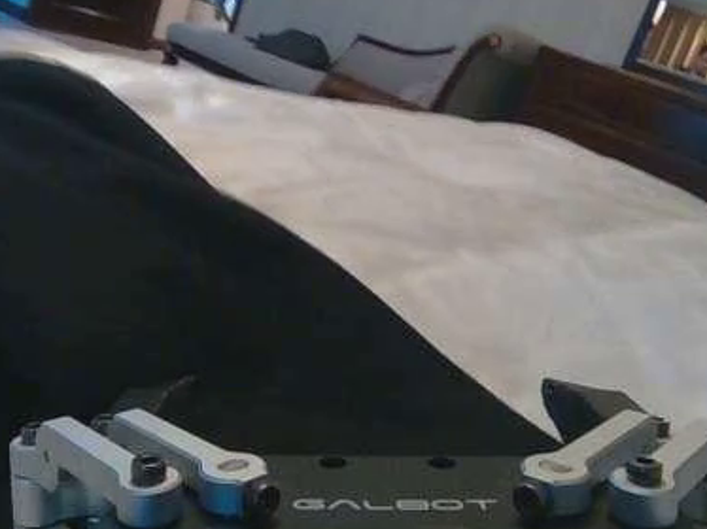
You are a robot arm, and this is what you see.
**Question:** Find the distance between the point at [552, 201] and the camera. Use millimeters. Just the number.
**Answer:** 752

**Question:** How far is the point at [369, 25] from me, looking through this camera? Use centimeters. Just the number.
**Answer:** 405.6

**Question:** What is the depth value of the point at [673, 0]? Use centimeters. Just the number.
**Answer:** 318.9

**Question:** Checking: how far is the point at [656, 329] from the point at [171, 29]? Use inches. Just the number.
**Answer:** 150.1

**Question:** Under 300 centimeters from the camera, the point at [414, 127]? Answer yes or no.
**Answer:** Yes.

